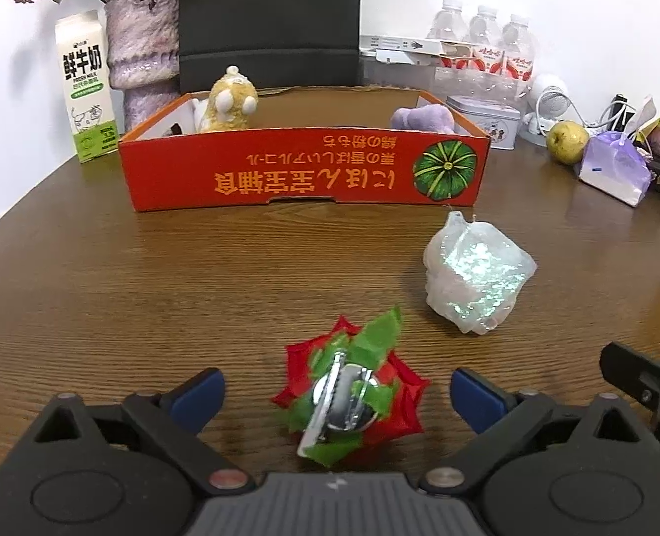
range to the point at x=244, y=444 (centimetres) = 14.7
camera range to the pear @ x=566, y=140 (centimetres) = 44.5
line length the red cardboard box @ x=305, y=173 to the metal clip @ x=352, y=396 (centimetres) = 22.0
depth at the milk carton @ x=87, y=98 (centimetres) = 41.1
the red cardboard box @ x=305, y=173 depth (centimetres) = 30.2
